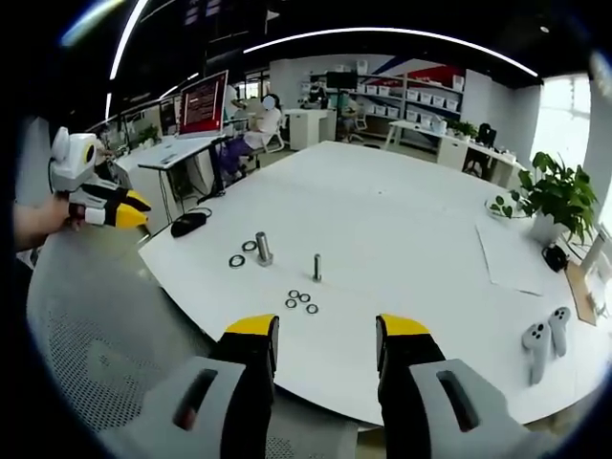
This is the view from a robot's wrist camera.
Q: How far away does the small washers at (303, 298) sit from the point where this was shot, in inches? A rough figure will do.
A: roughly 13 inches
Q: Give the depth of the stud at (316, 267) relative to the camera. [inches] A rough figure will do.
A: roughly 13 inches
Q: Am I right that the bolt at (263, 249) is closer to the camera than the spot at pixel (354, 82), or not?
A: yes
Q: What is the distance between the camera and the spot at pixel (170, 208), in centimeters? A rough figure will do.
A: roughly 173 centimeters
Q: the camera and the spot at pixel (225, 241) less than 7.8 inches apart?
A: no
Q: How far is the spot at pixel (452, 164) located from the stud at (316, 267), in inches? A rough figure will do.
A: roughly 115 inches
